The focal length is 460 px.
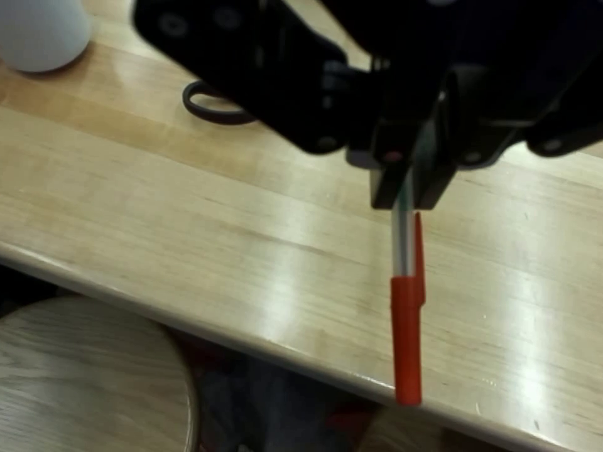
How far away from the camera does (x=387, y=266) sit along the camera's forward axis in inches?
10.35

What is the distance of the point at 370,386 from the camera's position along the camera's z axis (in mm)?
236

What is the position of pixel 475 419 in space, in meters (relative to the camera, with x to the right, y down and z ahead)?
(0.087, 0.097, 0.230)

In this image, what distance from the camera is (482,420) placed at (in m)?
0.229

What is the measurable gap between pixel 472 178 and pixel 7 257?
0.281m

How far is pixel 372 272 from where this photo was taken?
26.1 cm

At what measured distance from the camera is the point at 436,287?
0.849 ft

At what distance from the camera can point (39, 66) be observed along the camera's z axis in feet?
1.019

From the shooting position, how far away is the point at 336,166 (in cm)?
29.0

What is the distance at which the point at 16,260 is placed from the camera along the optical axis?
0.268m

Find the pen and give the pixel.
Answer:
(407, 339)

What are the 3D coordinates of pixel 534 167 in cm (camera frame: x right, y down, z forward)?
(14.7, -3.7, 28.9)
